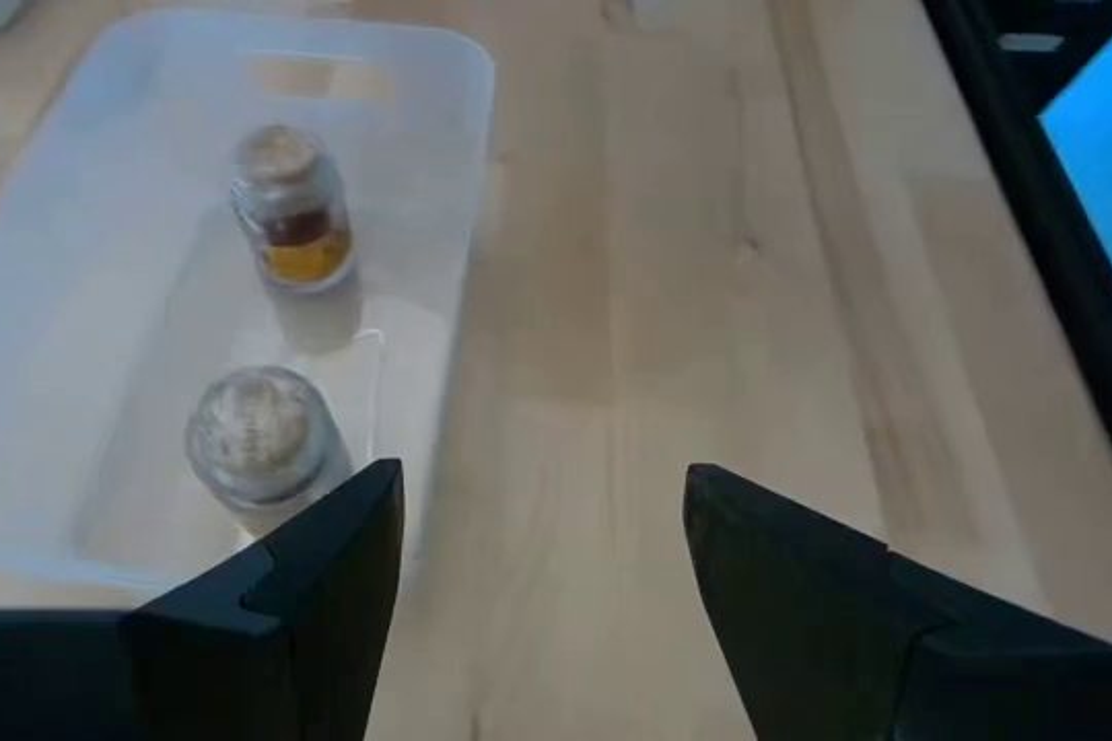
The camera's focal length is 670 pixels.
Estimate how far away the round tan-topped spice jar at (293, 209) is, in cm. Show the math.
Actual span ≈ 6.3 cm
Edge pixels: (262, 130), (325, 287)
Span in pixels = √((325 - 262)² + (287 - 130)²) = 169 px
Distance = focal length × actual span / span in pixels = 670 × 6.3 / 169 = 25.0 cm
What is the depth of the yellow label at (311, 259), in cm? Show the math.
Actual span ≈ 3.2 cm
Edge pixels: (269, 270), (349, 250)
Span in pixels = √((349 - 269)² + (270 - 250)²) = 82 px
Distance = focal length × actual span / span in pixels = 670 × 3.2 / 82 = 26.1 cm
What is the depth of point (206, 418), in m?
0.180
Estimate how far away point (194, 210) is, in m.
0.297
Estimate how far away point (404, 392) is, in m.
0.253
